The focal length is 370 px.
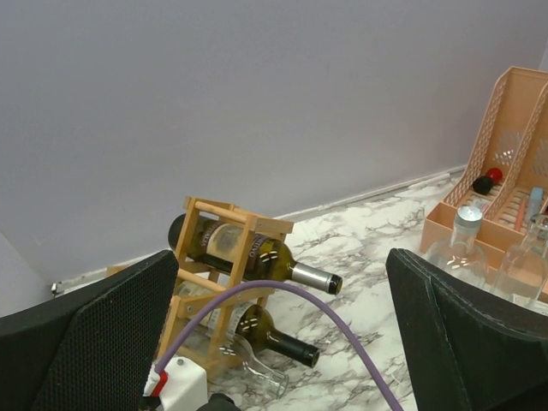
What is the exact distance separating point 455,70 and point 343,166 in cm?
31.5

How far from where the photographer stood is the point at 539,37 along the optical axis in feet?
2.556

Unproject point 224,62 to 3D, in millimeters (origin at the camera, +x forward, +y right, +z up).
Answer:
(638, -83, 243)

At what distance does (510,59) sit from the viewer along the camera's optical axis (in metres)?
0.796

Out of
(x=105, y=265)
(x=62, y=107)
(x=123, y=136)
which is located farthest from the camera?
(x=105, y=265)

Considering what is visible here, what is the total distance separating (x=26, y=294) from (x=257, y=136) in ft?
1.749

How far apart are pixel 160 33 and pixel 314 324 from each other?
21.16 inches

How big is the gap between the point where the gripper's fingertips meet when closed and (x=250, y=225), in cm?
36.6

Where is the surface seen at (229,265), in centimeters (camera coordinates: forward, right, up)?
(56.9, -6.7, -9.2)

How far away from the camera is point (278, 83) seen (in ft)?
2.253

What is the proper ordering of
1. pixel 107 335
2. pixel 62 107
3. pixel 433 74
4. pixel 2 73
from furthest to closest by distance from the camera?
1. pixel 433 74
2. pixel 62 107
3. pixel 2 73
4. pixel 107 335

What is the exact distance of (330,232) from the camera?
0.814 metres

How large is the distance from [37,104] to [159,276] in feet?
1.976

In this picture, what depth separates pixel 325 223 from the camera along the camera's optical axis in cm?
83.6

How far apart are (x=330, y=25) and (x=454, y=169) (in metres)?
0.520

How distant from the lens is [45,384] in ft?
0.241

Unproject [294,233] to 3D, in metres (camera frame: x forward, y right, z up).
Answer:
(0.825, 0.048, -0.062)

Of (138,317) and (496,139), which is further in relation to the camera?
(496,139)

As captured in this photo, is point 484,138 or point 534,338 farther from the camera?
point 484,138

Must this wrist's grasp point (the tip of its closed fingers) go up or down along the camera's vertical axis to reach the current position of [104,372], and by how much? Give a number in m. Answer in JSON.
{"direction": "down", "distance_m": 0.021}

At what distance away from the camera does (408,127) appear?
2.714 ft

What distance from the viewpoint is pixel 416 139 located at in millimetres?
856

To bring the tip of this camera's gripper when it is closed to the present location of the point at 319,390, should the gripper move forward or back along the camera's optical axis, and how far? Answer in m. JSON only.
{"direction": "forward", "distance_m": 0.404}

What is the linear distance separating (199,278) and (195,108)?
308mm

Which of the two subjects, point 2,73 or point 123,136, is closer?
point 2,73

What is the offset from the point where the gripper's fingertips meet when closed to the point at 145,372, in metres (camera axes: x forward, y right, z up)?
(-0.028, -0.045, -0.033)

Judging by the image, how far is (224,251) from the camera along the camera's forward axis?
56.2 cm
